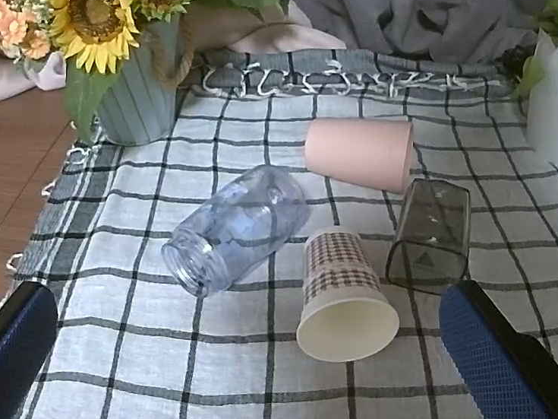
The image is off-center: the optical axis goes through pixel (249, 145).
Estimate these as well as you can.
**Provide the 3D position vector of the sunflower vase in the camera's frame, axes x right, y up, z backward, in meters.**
-0.126, 0.065, -0.510

